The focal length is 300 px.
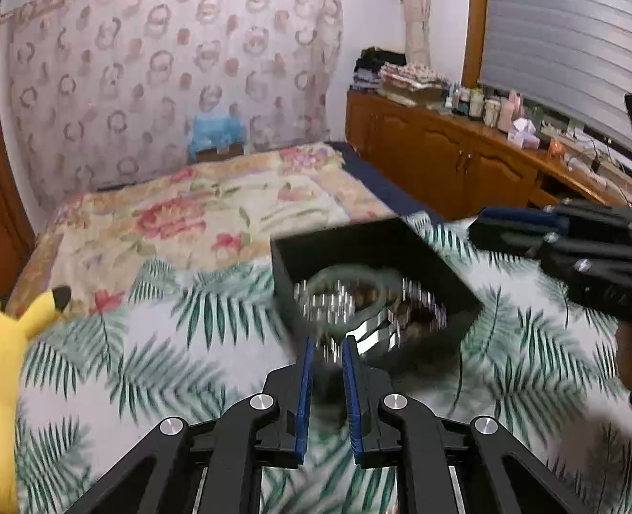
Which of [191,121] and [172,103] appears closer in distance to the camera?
[172,103]

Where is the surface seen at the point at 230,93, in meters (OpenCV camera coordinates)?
(-0.573, -1.078, 1.677)

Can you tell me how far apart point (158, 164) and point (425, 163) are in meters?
1.68

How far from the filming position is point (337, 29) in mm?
1632

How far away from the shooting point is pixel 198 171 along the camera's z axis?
1192 millimetres

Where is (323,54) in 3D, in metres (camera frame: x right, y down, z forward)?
(0.039, -1.417, 1.711)

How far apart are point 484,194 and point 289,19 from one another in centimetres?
162.4

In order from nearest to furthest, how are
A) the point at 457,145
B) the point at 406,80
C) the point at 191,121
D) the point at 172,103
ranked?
the point at 457,145, the point at 406,80, the point at 172,103, the point at 191,121

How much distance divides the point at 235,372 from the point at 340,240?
14.3 centimetres

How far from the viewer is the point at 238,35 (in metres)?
1.44

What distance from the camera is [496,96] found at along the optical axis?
1.38 metres

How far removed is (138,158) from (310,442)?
201.7cm

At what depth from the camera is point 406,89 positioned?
1.48 m

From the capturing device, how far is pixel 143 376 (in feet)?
0.64

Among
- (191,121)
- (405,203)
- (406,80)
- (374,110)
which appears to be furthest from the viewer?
(374,110)

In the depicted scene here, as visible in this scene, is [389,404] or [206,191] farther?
[206,191]

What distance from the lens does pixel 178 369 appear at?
0.20 metres

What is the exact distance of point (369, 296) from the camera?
0.23 m

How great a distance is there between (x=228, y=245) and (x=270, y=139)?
4.606ft

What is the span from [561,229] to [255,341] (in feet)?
0.76

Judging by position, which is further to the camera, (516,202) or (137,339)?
(516,202)

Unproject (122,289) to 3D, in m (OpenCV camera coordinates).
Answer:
(-0.495, 0.077, 0.632)

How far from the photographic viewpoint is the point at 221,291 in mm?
270
